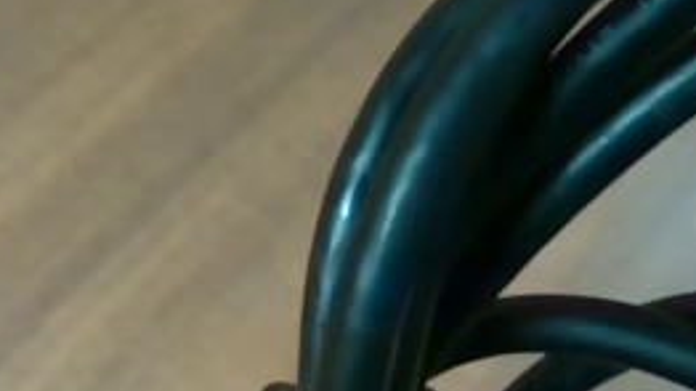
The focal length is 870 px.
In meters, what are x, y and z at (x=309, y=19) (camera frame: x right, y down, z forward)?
(-0.019, -0.088, 0.427)

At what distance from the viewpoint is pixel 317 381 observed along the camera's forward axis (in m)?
0.08

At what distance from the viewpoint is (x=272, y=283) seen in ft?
1.19

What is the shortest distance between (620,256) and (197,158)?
18.9cm

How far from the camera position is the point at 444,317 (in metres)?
0.09

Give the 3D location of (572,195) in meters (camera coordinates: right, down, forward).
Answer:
(0.022, 0.000, 0.086)

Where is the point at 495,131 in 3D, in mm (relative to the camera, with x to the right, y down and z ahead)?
(13, -6, 77)

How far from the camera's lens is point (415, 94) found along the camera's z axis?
0.255 feet

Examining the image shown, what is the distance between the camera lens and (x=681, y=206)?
0.36 meters

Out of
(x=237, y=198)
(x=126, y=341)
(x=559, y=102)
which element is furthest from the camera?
(x=237, y=198)

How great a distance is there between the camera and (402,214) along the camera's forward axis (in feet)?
0.24

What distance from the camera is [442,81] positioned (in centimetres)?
7.6

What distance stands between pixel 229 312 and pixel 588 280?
0.15 meters

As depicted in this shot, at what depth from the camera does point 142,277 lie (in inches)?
14.51

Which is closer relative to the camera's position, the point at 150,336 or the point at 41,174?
the point at 150,336

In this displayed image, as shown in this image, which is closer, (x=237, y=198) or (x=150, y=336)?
(x=150, y=336)

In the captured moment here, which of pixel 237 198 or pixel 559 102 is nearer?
pixel 559 102

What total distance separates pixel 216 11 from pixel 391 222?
1.247 feet

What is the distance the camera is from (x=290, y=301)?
35.7 cm

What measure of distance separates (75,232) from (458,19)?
0.33 m

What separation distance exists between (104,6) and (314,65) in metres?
0.12

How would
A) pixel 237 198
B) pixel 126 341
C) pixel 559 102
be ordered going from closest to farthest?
pixel 559 102 < pixel 126 341 < pixel 237 198
